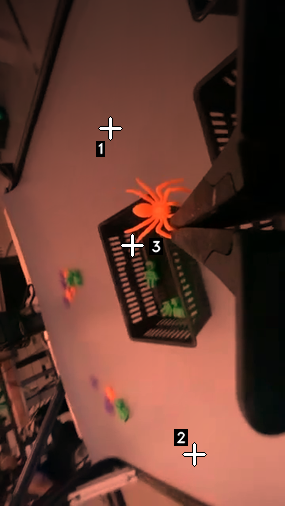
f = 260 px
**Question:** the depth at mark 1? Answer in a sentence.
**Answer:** The depth at mark 1 is 35.9cm.

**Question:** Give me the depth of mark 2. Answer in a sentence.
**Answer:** The depth of mark 2 is 36.1cm.

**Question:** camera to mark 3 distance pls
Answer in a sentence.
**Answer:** Looking through the camera, mark 3 is about 33.9cm away.

